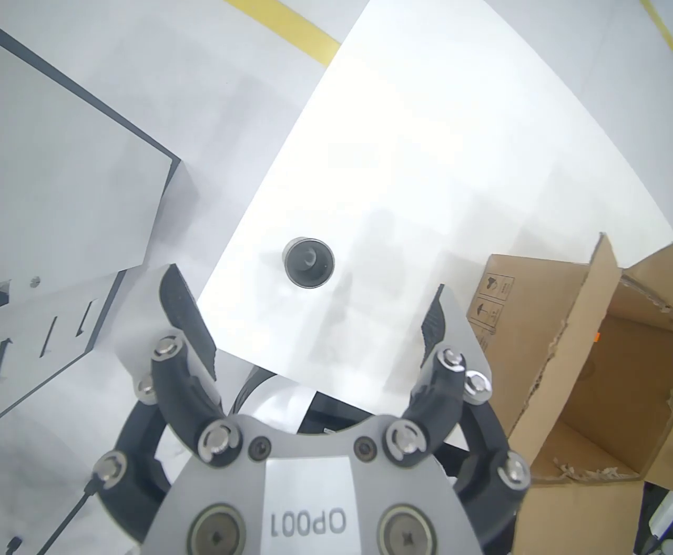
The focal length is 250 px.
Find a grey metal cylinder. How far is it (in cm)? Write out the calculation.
Pixel: (307, 259)
Endpoints: (283, 262), (334, 262)
Size in the image = 334 − 283 = 51 px
Real size ≈ 5.2 cm
Depth = focal length × real size / size in the image = 250 × 5.2 / 51 = 25.5 cm
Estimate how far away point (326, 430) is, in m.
0.802
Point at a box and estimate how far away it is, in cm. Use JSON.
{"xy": [540, 330], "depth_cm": 26.2}
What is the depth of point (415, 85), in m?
0.313
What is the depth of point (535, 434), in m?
0.201
